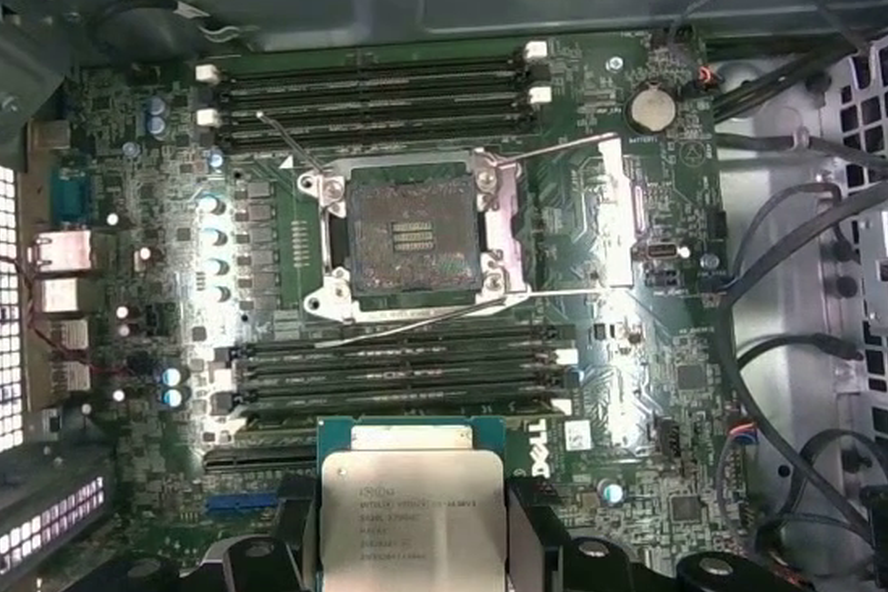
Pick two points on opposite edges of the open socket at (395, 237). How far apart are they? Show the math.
Actual size ≈ 8.6 cm
Edges: (321, 243), (512, 230)
Apparent size = √((512 − 321)² + (243 − 230)²) = 191 px
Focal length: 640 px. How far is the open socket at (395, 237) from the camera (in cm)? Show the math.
Depth = focal length × actual size / apparent size = 640 × 8.6 / 191 = 28.8 cm
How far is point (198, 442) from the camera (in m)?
0.291
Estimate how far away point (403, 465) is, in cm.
14.5
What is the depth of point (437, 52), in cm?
30.0
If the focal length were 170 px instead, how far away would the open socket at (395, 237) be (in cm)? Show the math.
Depth = focal length × actual size / apparent size = 170 × 8.6 / 191 = 7.7 cm
